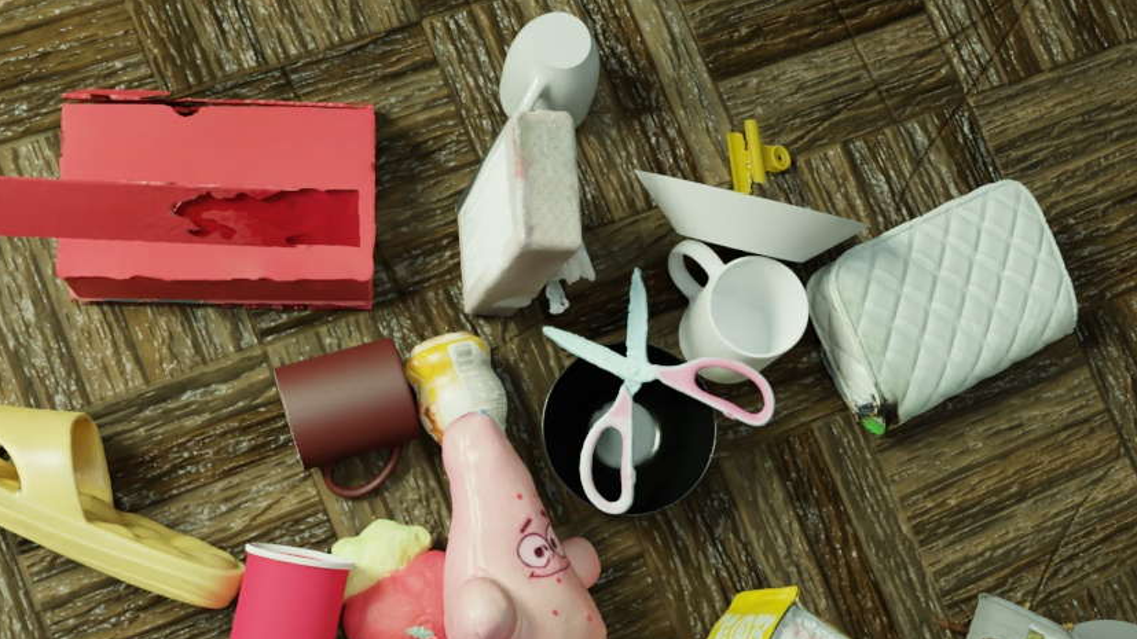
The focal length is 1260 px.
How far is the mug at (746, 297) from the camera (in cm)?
92.6
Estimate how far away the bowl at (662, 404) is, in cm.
91.4
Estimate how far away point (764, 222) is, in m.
0.890
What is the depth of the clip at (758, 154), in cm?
98.7
